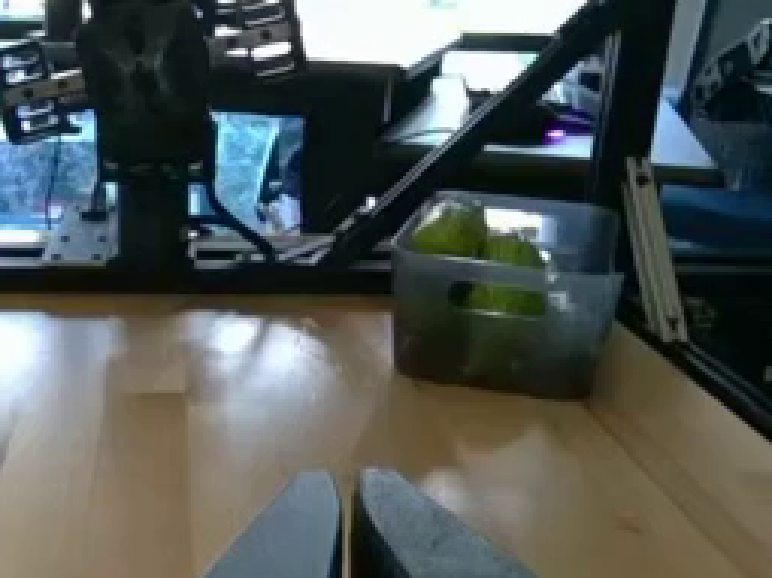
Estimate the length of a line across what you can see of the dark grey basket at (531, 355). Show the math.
Real span ≈ 13.0 cm
Opposite edges: (394, 283), (613, 306)
Span in the image = √((613 - 394)² + (306 - 283)²) = 220 px
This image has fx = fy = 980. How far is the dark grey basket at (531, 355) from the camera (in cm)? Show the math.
Distance = focal length × real span / span in the image = 980 × 13.0 / 220 = 57.9 cm
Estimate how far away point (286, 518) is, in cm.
8.6
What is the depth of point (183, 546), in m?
0.439
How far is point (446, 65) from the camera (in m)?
1.473
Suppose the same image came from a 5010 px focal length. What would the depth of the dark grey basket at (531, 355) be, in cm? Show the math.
Distance = focal length × real span / span in the image = 5010 × 13.0 / 220 = 296.0 cm
